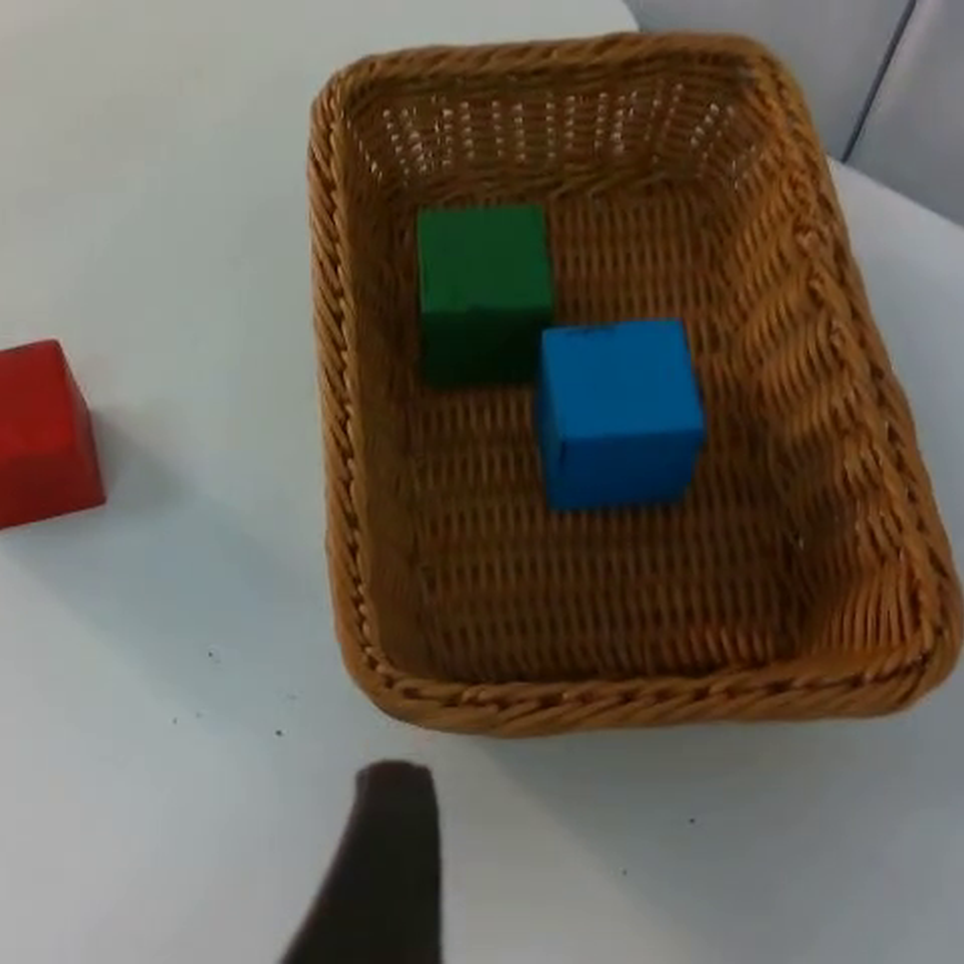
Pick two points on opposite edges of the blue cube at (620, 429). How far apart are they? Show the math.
Real size ≈ 6.7 cm
Opposite edges: (611, 327), (627, 505)
Size in pixels = sqrt((627 - 611)^2 + (505 - 327)^2) = 179 px
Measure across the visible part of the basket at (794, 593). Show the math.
Real size ≈ 19.6 cm
Opposite edges: (321, 400), (888, 366)
Size in pixels = sqrt((888 - 321)^2 + (400 - 366)^2) = 568 px
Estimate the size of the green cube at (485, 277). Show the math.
Real size ≈ 6.8 cm
Opposite edges: (484, 208), (488, 385)
Size in pixels = sqrt((488 - 484)^2 + (385 - 208)^2) = 177 px
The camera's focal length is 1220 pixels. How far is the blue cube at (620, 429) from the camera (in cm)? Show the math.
Distance from the camera = focal length * real size / size in pixels = 1220 * 6.7 / 179 = 45.7 cm
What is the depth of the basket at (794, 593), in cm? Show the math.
Distance from the camera = focal length * real size / size in pixels = 1220 * 19.6 / 568 = 42.1 cm
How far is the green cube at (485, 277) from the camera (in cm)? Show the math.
Distance from the camera = focal length * real size / size in pixels = 1220 * 6.8 / 177 = 46.9 cm
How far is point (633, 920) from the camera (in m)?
0.408
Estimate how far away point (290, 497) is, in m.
0.490
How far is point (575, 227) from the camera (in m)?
0.534
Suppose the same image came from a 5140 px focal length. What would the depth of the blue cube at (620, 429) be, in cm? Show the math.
Distance from the camera = focal length * real size / size in pixels = 5140 * 6.7 / 179 = 192.4 cm
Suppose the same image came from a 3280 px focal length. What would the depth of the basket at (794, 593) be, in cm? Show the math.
Distance from the camera = focal length * real size / size in pixels = 3280 * 19.6 / 568 = 113.2 cm
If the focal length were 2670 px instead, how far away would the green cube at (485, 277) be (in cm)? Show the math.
Distance from the camera = focal length * real size / size in pixels = 2670 * 6.8 / 177 = 102.6 cm
